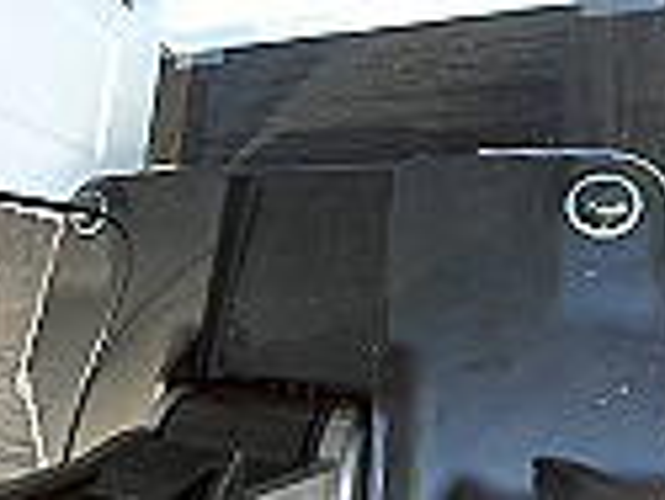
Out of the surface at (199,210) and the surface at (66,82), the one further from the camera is the surface at (66,82).
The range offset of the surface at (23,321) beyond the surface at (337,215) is 35.8 cm.
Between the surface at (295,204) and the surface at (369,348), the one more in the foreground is the surface at (369,348).
